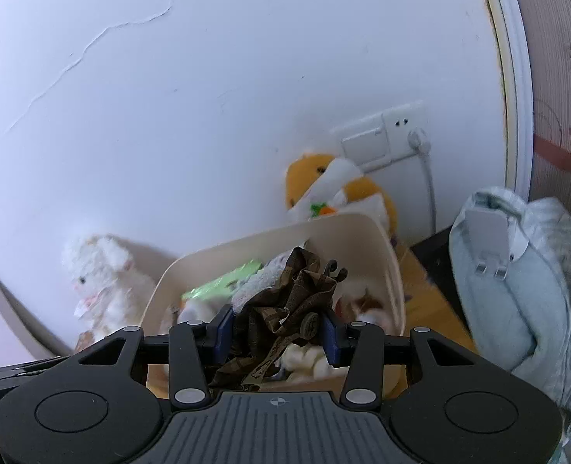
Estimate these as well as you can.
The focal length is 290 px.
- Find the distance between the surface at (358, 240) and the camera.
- 356 millimeters
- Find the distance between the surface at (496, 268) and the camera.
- 354 millimeters
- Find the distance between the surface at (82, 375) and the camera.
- 53 millimeters
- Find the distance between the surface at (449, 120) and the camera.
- 440 millimeters
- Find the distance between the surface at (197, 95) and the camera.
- 357 millimeters
